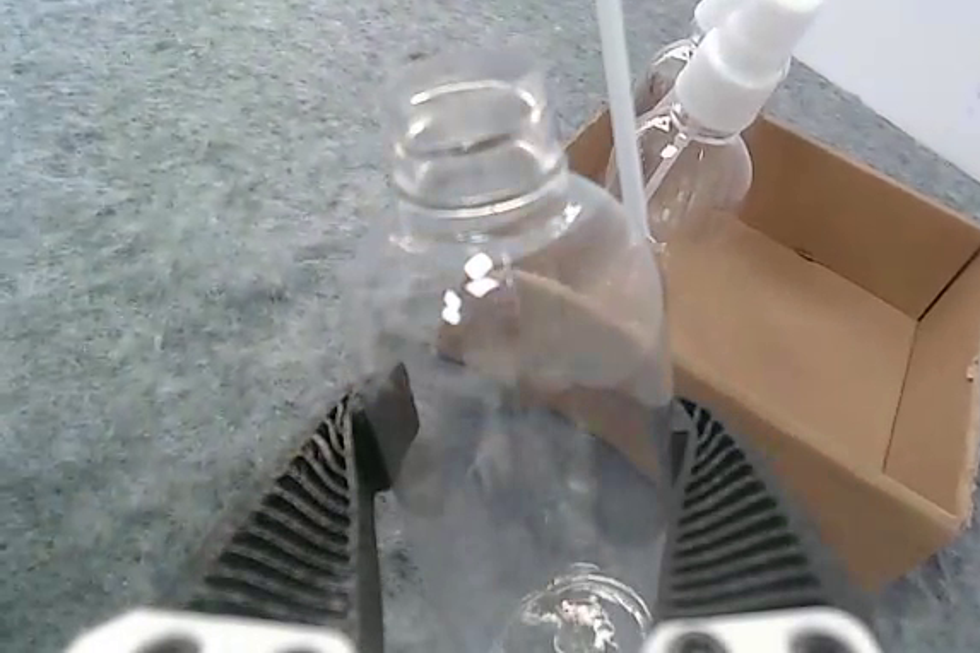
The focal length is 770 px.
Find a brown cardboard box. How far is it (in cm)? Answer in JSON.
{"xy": [830, 320], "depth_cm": 32.7}
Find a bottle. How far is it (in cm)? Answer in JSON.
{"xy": [693, 152], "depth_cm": 21.3}
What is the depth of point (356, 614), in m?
0.085
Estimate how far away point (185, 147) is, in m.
0.300
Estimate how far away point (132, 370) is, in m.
0.228
